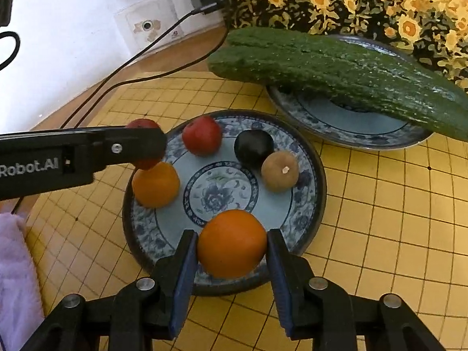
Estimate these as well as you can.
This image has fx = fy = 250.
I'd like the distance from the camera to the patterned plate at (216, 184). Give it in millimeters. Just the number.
187

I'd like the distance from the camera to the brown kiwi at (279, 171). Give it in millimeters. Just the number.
155

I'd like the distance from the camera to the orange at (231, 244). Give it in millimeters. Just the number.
104

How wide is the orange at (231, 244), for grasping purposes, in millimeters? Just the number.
34

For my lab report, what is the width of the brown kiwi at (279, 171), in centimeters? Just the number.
2.5

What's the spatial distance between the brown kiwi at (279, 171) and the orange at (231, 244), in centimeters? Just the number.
6.6

